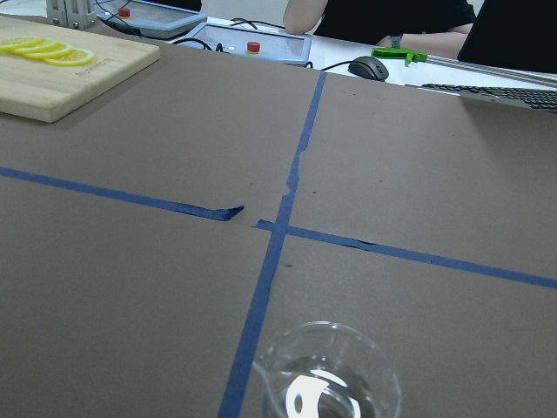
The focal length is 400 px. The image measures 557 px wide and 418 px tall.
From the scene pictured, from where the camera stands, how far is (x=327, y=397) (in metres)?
0.201

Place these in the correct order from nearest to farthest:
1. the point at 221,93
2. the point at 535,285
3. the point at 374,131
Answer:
the point at 535,285 → the point at 374,131 → the point at 221,93

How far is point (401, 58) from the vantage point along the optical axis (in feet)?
3.734

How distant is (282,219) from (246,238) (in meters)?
0.038

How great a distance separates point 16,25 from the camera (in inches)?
22.09

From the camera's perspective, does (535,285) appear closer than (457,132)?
Yes

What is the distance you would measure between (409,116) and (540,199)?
0.193m

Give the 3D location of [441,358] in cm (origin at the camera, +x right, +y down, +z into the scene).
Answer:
(9.3, 8.6, 23.0)

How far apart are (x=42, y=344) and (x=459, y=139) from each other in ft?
1.521

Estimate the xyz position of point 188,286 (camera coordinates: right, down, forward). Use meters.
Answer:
(-0.056, 0.048, 0.248)

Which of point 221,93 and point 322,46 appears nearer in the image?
point 221,93

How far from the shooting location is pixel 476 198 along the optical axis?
379 mm

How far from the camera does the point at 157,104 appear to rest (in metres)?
0.454

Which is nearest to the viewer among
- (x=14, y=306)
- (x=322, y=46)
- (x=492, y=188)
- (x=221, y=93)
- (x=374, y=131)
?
(x=14, y=306)

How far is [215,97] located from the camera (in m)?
0.492

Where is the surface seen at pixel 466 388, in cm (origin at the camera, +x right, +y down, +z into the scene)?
(10.1, 9.8, 21.6)

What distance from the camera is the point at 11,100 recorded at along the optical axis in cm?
38.2

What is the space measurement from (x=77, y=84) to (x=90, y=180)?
0.163 metres

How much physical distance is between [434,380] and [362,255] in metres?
0.098

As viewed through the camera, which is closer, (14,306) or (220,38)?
(14,306)

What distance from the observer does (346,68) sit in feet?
3.317

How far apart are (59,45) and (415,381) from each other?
52.5 centimetres

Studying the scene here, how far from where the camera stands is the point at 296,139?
1.404 feet
